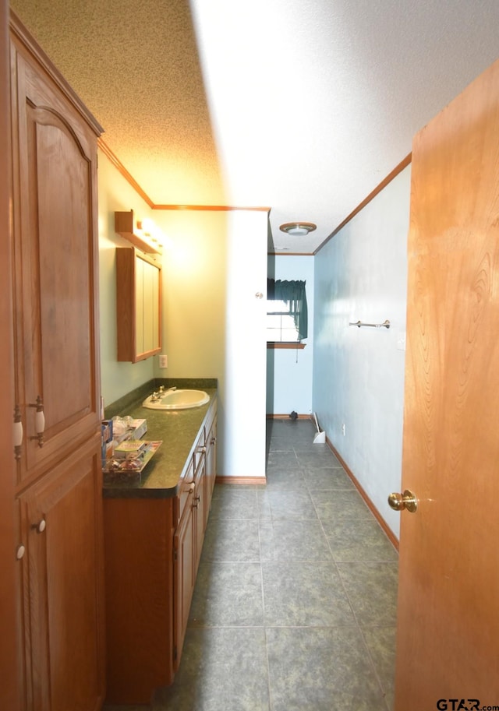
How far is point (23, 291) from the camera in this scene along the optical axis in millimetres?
749

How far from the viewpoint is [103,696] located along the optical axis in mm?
1271

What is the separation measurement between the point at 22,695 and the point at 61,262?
99 cm

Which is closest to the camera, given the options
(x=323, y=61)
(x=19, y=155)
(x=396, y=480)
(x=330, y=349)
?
(x=19, y=155)

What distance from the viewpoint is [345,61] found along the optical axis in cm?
131

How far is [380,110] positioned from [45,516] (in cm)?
201

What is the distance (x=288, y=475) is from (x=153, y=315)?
1944 mm

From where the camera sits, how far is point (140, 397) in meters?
2.65

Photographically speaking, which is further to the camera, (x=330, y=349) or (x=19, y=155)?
(x=330, y=349)

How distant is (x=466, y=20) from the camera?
3.70ft

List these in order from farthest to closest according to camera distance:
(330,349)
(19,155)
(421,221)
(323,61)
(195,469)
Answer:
(330,349) > (195,469) > (323,61) > (421,221) > (19,155)

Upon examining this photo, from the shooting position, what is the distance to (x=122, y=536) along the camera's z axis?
4.21 feet

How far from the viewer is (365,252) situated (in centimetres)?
290

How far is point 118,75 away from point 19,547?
1662 millimetres

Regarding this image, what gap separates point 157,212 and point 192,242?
0.38m

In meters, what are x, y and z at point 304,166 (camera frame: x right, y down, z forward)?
(0.34, -1.16, 2.18)

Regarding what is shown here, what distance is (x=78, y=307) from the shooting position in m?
1.03

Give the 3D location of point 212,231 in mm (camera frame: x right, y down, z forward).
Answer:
(-312, -1043, 2986)

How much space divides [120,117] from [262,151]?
29.5 inches

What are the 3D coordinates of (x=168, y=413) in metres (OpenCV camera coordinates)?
(-0.53, 0.37, 2.30)

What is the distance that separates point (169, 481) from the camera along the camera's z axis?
1.32 m

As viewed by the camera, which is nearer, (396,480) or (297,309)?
(396,480)

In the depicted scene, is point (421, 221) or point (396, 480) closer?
point (421, 221)
